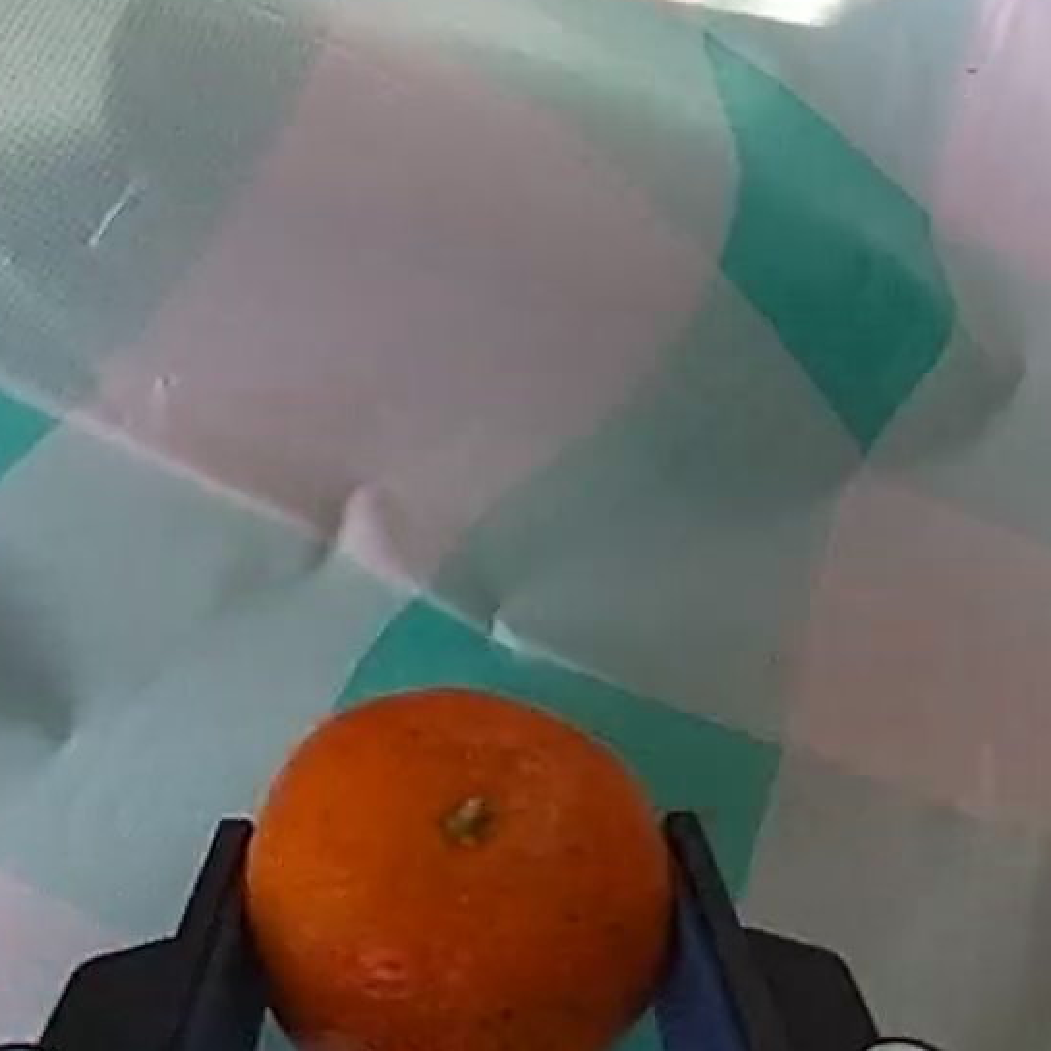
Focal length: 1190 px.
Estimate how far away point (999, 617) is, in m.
0.17
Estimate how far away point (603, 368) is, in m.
0.14
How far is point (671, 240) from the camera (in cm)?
13.6
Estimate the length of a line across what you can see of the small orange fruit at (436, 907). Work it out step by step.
Real size ≈ 3.7 cm
Opposite edges: (263, 960), (660, 839)
Size in the image = √((660 - 263)² + (960 - 839)²) = 415 px
